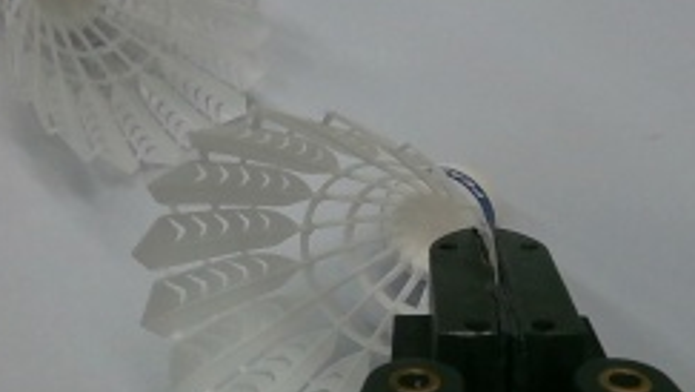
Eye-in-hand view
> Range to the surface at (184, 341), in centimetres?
12.2 centimetres
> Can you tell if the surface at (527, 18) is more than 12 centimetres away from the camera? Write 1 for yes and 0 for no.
1
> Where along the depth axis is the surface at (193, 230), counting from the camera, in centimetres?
13.8 centimetres
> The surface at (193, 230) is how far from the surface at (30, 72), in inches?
3.2 inches
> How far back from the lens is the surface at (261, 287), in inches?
5.2 inches
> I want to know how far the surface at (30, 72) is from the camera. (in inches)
7.3 inches
